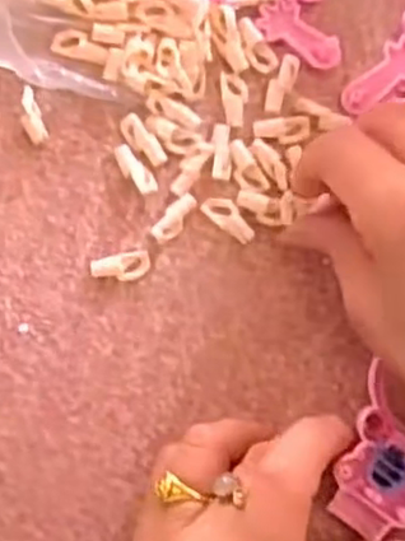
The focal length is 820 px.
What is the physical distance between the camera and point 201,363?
348 mm

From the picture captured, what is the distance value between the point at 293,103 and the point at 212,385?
0.126 meters

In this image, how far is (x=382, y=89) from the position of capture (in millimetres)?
360

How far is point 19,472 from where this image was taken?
0.334 meters

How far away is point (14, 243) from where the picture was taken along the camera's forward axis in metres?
0.346

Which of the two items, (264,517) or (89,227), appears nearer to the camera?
(264,517)

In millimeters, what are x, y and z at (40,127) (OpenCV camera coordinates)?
(-69, -61, 346)

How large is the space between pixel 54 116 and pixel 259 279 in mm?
113

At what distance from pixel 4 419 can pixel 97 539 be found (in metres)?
0.062

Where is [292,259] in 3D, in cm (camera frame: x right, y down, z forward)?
(3.7, -0.5, 35.5)

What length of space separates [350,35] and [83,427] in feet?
0.677

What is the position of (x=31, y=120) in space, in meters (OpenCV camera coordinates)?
(-0.073, -0.064, 0.347)

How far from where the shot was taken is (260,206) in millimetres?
350

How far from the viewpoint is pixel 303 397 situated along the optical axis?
13.75 inches

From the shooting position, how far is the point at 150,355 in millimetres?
345

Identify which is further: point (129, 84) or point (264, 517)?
point (129, 84)

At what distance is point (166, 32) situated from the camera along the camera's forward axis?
0.351 metres

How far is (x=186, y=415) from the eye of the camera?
1.130 ft

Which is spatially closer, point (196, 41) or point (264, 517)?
point (264, 517)

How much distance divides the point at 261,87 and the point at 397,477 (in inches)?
6.76

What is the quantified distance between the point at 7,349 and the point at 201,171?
0.112 m
